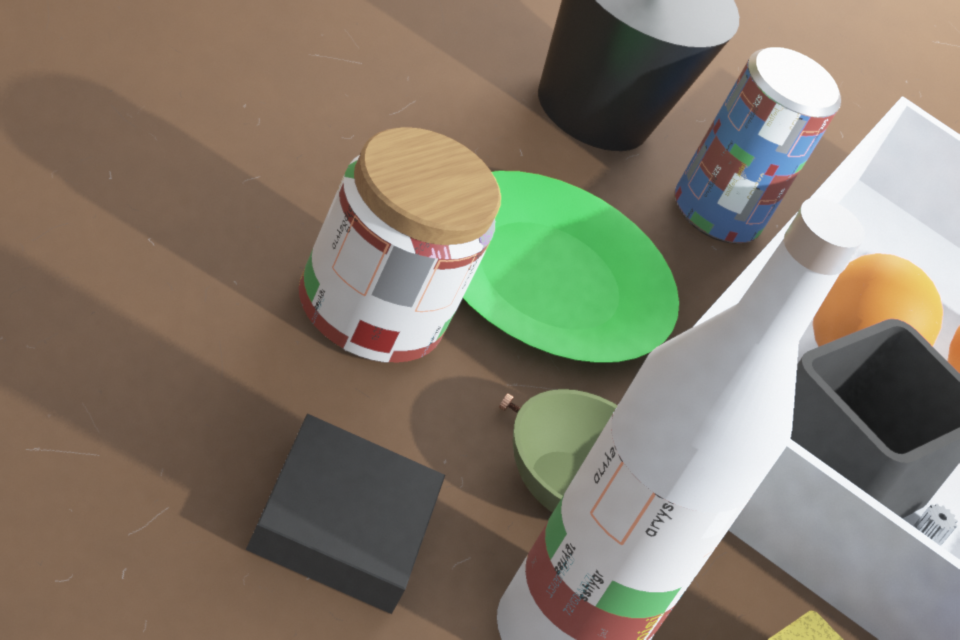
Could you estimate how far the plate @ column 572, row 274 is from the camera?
The camera is separated from the plate @ column 572, row 274 by 1251 mm.
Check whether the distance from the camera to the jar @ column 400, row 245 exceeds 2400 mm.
No.
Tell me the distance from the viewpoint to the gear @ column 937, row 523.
The estimated depth of the gear @ column 937, row 523 from the camera is 1184 mm.
